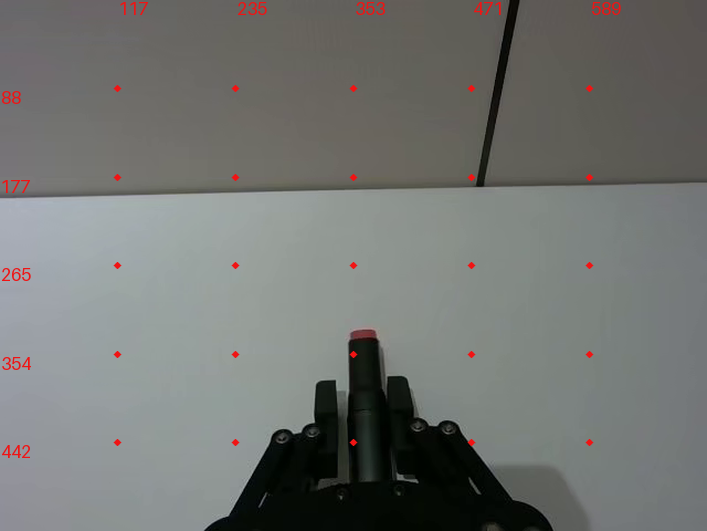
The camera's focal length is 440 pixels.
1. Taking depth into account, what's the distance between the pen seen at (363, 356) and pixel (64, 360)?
The distance is about 15 centimeters.
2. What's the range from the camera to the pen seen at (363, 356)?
About 17 centimeters from the camera.
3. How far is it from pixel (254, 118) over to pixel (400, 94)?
About 8 centimeters.
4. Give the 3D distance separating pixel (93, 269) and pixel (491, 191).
Approximately 23 centimeters.
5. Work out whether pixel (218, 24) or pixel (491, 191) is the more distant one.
I'd go with pixel (491, 191).
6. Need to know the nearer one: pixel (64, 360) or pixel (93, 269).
Pixel (64, 360).
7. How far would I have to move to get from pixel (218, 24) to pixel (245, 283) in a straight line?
approx 12 centimeters
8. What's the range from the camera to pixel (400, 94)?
Approximately 22 centimeters.
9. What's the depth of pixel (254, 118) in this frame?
It's roughly 24 centimeters from the lens.
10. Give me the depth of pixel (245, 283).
23 centimeters.
